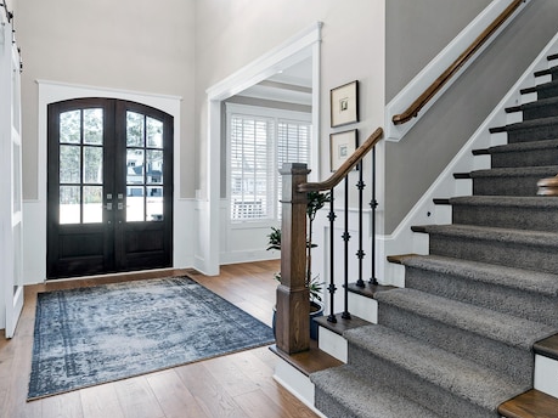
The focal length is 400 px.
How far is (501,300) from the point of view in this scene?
2041 millimetres

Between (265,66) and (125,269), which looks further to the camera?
(125,269)

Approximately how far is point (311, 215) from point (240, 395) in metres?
1.25

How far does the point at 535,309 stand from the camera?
1895mm

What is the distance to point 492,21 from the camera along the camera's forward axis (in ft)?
10.1

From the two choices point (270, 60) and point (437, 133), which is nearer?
point (437, 133)

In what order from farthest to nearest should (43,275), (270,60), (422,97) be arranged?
(43,275)
(270,60)
(422,97)

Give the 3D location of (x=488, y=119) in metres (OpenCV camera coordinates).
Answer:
(1.68, -0.72, 3.17)

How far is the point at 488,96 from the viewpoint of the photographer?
10.4 ft

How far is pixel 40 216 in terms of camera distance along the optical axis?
16.5 feet

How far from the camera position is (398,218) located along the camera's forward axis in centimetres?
276

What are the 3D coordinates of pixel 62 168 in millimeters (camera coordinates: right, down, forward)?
(-2787, -528, 5163)

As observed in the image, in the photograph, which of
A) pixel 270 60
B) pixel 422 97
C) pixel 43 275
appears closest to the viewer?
pixel 422 97

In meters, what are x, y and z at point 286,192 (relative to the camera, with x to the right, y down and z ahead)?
(0.05, -0.10, 2.47)

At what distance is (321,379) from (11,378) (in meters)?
1.95

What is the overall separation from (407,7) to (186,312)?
3.15 metres

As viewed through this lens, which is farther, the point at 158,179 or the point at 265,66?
the point at 158,179

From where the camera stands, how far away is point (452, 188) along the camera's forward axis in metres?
3.01

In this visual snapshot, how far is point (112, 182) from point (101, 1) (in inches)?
96.4

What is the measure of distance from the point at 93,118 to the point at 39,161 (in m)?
0.85

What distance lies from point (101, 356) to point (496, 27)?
12.4ft

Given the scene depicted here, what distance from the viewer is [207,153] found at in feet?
18.1

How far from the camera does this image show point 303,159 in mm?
7183
